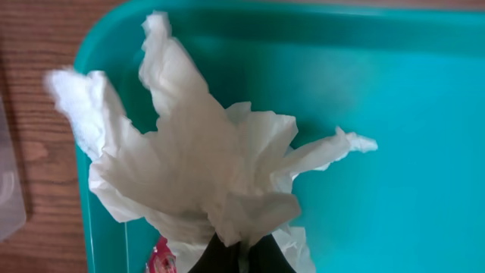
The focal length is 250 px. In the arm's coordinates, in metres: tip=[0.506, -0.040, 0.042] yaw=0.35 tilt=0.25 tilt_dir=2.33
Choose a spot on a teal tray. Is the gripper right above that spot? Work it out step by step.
Teal tray: pixel (373, 70)
Spot straight below the gripper: (249, 180)
Offset right in the picture ≈ 0.058 m
Offset up in the picture ≈ 0.059 m
Picture right, in the arm's axes = (cos(yaw), sin(yaw)) = (cos(0.35), sin(0.35)) = (0.939, 0.343)
Picture up, in the arm's axes = (-sin(yaw), cos(yaw)) = (-0.343, 0.939)
Move = offset right × picture right + offset up × picture up = 0.058 × (0.939, 0.343) + 0.059 × (-0.343, 0.939) = (0.034, 0.075) m
New position = tip + move = (0.506, -0.040) + (0.034, 0.075) = (0.540, 0.035) m
Length of the move = √(0.034² + 0.075²) = 0.082 m
Lined up (within 0.02 m)? 0.082 ≥ 0.02, so no
